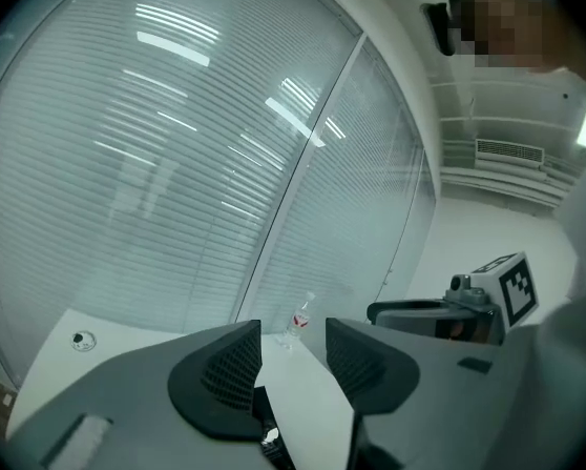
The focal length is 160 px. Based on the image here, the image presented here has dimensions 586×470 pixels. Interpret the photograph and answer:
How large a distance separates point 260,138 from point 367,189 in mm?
557

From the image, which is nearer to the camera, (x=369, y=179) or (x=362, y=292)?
(x=369, y=179)

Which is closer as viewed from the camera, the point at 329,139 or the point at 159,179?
the point at 159,179

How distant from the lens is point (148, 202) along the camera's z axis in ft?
0.921

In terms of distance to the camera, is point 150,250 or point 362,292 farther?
point 362,292

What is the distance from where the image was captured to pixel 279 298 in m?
0.554

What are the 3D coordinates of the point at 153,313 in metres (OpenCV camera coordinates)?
(-0.383, 0.212, 0.319)

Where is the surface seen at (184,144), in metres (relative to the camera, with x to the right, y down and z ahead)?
(-0.248, -0.212, 0.297)

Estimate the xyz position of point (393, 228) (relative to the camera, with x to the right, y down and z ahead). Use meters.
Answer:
(0.691, -0.050, 0.994)

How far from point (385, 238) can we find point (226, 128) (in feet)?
3.347

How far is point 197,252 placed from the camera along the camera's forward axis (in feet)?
1.219

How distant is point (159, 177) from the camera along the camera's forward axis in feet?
0.928

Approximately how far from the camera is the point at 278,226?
18.94 inches

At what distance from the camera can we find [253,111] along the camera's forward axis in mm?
363

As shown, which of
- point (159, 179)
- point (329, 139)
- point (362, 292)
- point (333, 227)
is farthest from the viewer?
point (362, 292)

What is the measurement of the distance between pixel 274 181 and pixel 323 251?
1.128ft

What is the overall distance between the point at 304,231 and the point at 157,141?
49.3 cm

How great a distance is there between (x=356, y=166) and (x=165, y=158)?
2.251 feet

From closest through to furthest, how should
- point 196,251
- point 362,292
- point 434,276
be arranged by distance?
point 196,251, point 362,292, point 434,276

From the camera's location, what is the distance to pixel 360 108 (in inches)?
23.54

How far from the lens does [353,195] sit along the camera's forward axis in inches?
26.50

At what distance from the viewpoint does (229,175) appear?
1.236 feet

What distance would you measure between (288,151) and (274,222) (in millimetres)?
218
